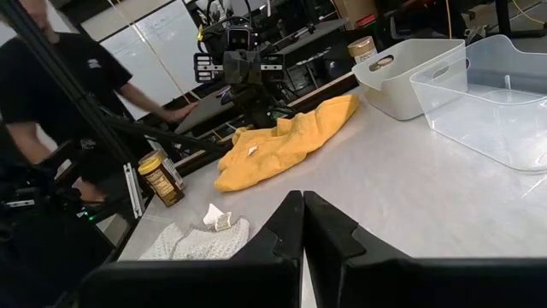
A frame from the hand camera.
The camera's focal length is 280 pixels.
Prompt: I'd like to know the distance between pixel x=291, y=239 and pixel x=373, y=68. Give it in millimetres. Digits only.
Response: 622

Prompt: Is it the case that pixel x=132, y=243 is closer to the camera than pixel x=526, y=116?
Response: Nope

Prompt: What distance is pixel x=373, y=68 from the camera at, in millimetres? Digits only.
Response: 613

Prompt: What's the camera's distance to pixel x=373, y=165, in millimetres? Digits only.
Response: 411

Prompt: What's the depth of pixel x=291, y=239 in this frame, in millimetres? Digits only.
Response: 67

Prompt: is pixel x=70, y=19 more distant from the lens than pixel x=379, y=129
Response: Yep

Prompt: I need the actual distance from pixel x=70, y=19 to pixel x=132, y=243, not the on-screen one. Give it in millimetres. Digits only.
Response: 2447

